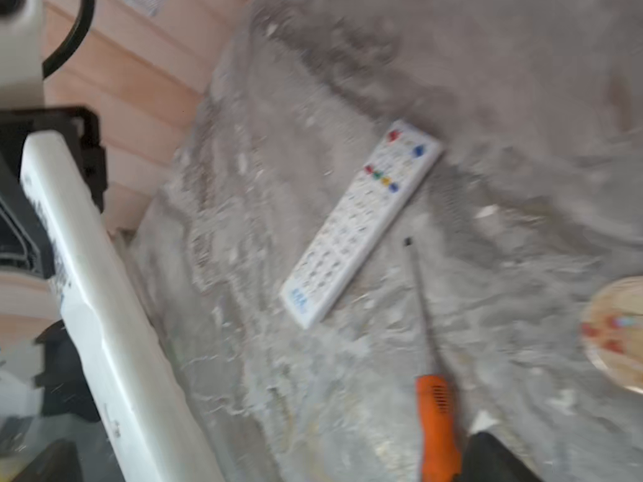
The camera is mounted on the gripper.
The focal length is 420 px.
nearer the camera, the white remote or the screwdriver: screwdriver
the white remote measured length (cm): 18.1
